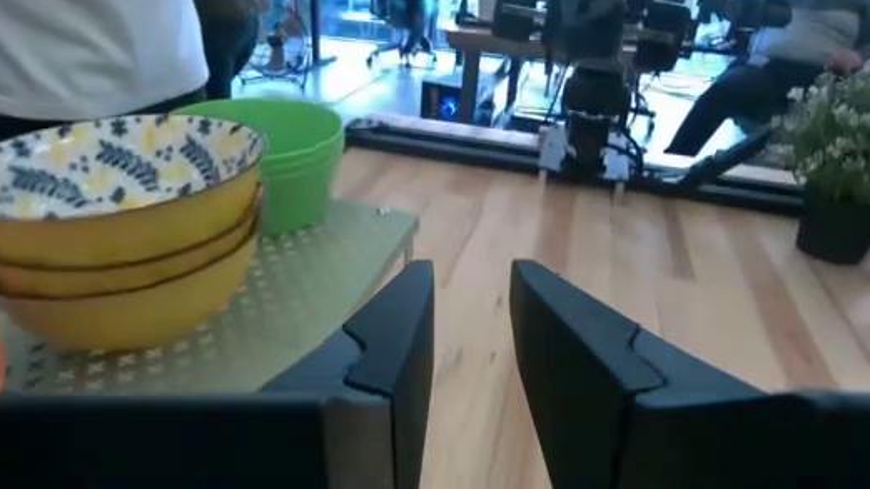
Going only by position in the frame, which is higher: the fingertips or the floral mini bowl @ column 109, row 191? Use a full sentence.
The floral mini bowl @ column 109, row 191 is higher in the frame.
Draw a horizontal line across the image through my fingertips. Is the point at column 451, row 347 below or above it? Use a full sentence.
The point at column 451, row 347 appears below the fingertips in the image.
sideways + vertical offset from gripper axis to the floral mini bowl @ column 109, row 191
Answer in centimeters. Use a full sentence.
To line the gripper up with the floral mini bowl @ column 109, row 191 in its own frame, it should move 16.5 cm to the left and 3.3 cm down.
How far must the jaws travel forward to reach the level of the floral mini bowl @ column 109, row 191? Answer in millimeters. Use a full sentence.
Along where the gripper points, the separation between its tips and the floral mini bowl @ column 109, row 191 is 149 mm.
